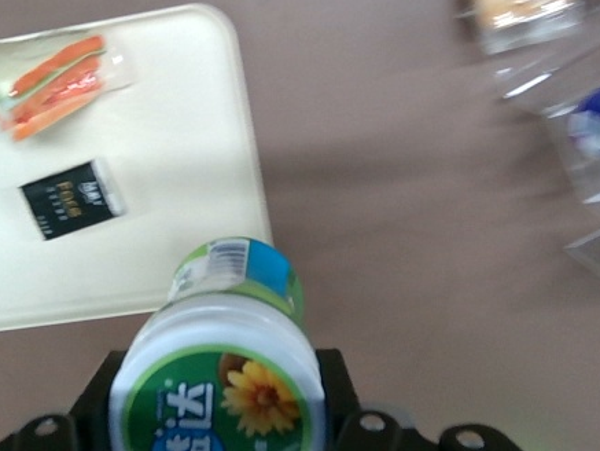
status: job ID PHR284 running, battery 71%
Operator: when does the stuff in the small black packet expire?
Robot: Can't tell the expiry date from this photo.
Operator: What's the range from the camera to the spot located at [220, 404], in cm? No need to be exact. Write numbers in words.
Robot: thirteen centimetres
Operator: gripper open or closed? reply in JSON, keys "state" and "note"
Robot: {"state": "closed", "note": "jaws appear closed around a jar, so they're still spread apart by its width"}
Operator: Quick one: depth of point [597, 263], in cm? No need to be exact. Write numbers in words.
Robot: fifty-one centimetres
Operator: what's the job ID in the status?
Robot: PHR284
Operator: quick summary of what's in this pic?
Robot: A green and white jar with a yellow flower on its label sits between black gripper jaws, with a white tray holding two small packets at left and clear plastic packaging at right on a brownish surface.
